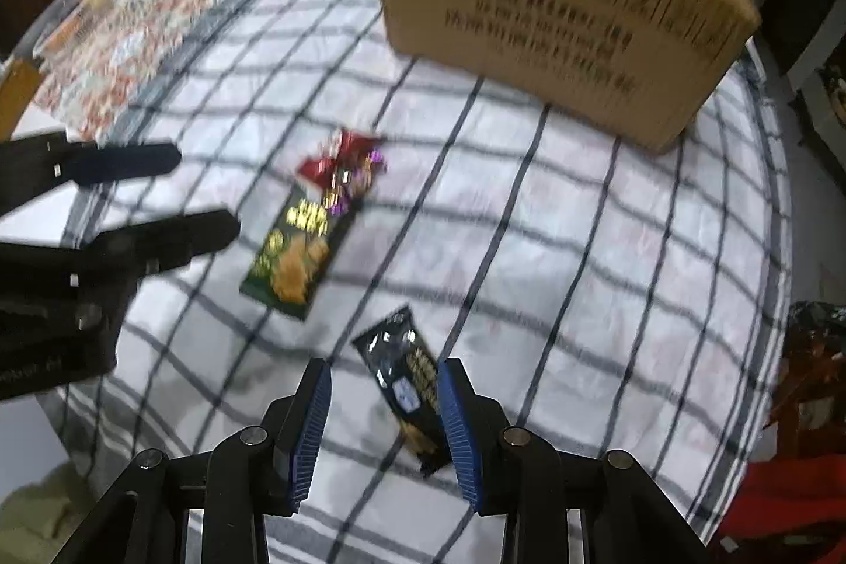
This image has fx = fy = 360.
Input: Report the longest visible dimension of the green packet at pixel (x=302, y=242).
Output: About 7.4 centimetres.
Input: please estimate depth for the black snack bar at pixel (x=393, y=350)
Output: About 20.1 centimetres.
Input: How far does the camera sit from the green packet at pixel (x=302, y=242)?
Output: About 22.2 centimetres.
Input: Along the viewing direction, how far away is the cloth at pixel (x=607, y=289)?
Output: About 19.7 centimetres.
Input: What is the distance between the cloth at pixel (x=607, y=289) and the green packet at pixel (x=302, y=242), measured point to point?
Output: About 19.7 centimetres.
